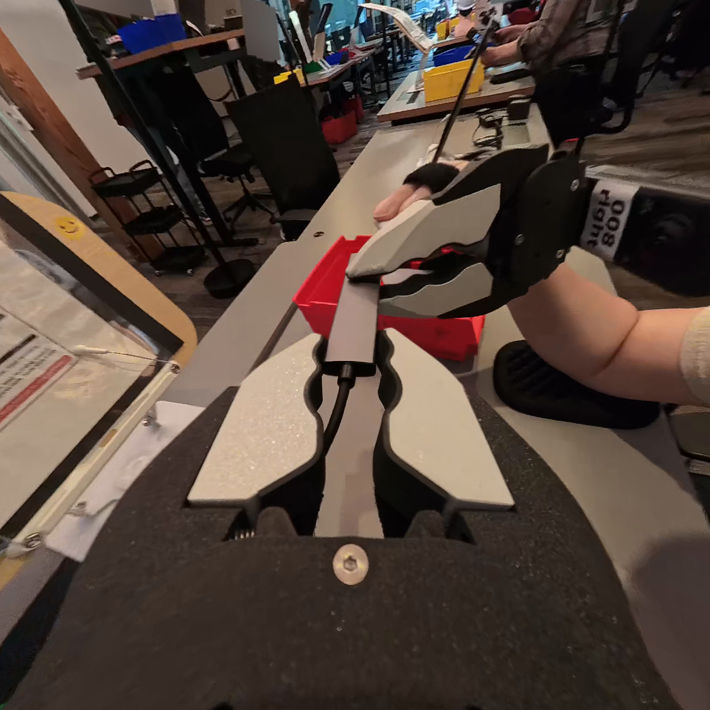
Operator: please estimate depth for the spot at (31, 190)
Roughly is fine.
Robot: 2.9 meters
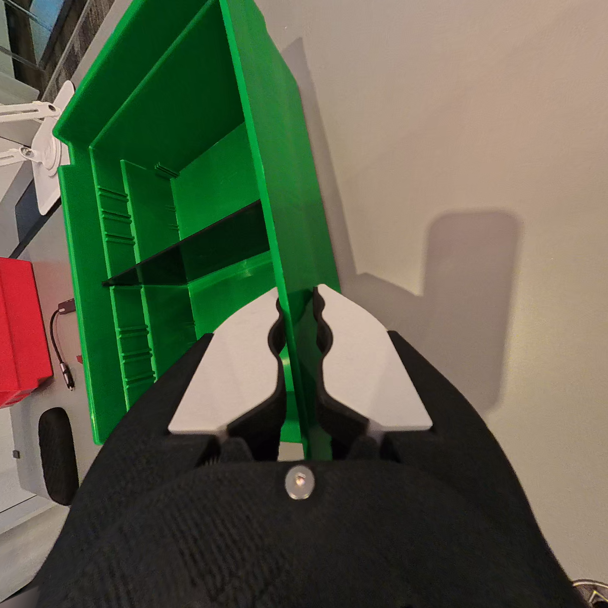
Operator: please estimate depth for the spot at (49, 406)
Roughly is fine.
Robot: 0.6 meters
